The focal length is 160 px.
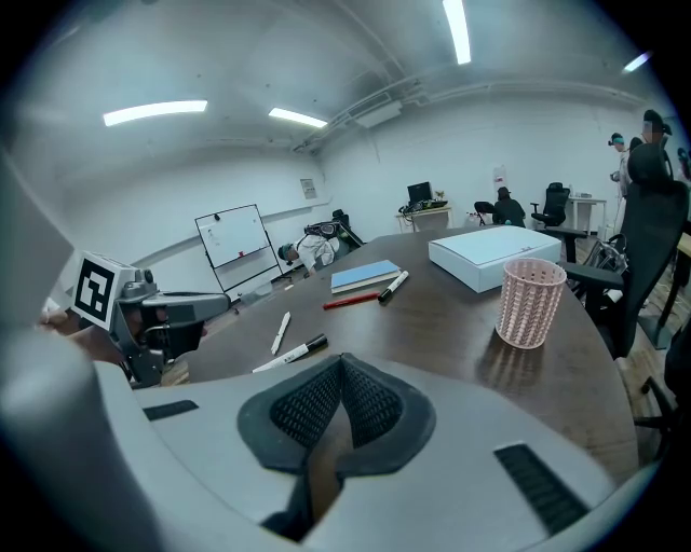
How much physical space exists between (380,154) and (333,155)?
4.851ft

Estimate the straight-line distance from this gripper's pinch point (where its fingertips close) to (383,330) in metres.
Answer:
0.198

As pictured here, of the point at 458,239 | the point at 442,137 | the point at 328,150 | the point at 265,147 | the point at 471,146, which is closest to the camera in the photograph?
the point at 458,239

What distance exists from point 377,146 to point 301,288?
421.4cm

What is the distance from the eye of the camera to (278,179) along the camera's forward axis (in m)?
3.517

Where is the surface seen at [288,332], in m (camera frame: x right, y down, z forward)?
(-0.124, 0.134, 0.348)

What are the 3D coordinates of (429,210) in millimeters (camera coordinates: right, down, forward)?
(1443, -1061, 2466)

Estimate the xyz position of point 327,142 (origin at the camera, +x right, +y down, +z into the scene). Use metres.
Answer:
(-0.451, -3.763, 3.941)

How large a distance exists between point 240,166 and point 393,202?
3.592 m

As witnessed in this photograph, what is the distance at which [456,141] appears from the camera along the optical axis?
7.522 feet

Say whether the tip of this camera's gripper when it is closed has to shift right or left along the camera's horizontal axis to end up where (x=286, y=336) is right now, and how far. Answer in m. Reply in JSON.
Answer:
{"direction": "left", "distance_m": 0.118}

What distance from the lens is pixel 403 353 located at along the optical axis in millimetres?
222

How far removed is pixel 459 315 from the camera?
0.252 metres

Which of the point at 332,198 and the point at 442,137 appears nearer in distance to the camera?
the point at 442,137

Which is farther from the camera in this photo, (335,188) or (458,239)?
(335,188)

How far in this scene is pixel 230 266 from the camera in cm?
290.4

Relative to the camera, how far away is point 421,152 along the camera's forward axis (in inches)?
109.88

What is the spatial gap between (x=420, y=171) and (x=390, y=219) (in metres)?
1.312

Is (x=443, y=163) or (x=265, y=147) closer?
(x=443, y=163)

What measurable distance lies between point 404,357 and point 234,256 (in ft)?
11.362

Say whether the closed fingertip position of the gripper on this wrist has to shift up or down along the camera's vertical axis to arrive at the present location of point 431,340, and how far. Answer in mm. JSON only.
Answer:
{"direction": "down", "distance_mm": 51}

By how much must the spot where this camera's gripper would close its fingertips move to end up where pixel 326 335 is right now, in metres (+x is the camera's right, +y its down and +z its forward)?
(-0.026, 0.070, 0.203)

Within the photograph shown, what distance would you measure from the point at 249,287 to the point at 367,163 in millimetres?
4036

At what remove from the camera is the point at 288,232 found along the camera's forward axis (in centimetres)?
386.9

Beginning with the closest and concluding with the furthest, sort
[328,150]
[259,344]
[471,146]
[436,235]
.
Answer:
[259,344], [436,235], [471,146], [328,150]

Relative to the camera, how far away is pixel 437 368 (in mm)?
180

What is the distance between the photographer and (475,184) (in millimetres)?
2434
